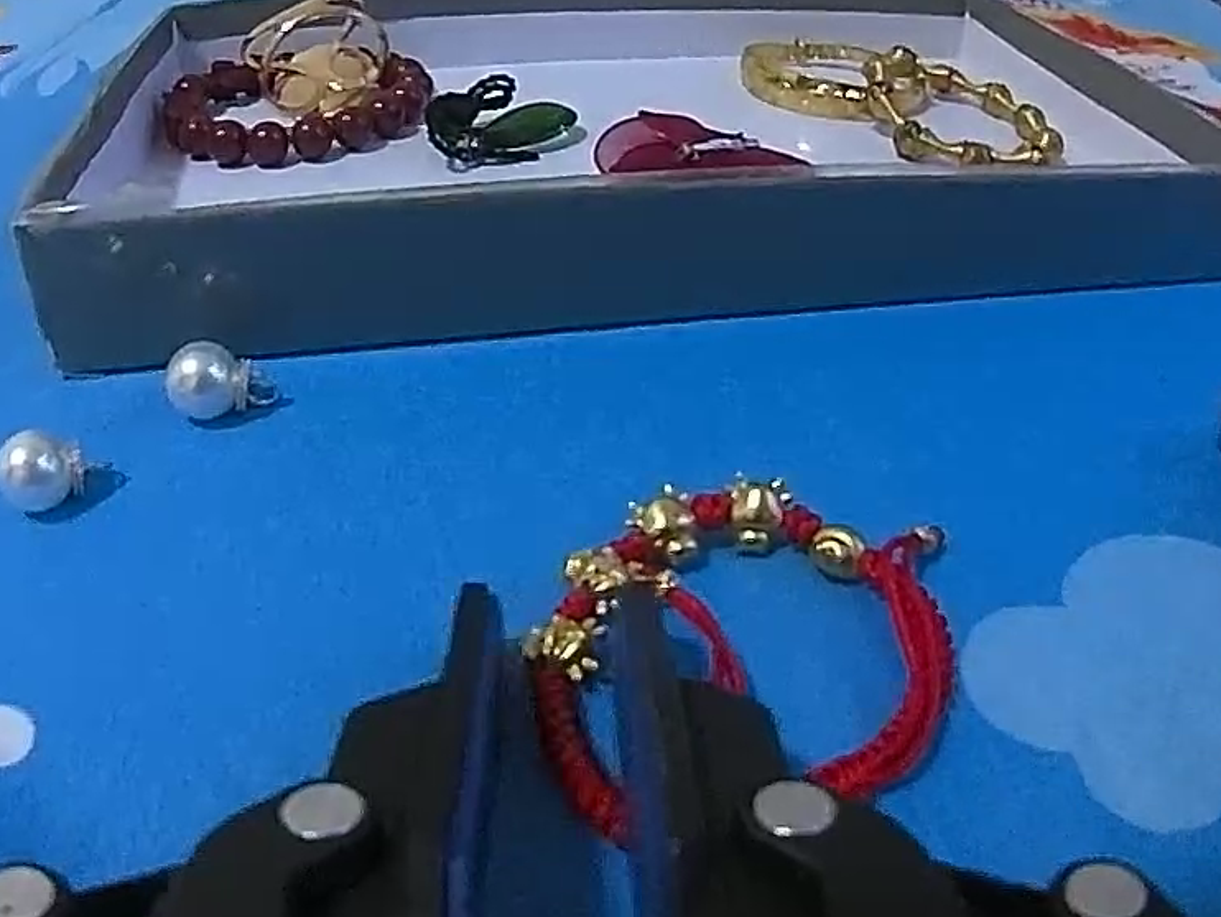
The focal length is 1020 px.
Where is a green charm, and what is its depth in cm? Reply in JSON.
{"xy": [507, 122], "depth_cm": 26.1}
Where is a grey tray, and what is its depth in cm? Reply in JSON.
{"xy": [647, 275], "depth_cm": 19.1}
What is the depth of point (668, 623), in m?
0.137
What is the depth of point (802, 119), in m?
0.291
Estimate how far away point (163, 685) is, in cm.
12.4
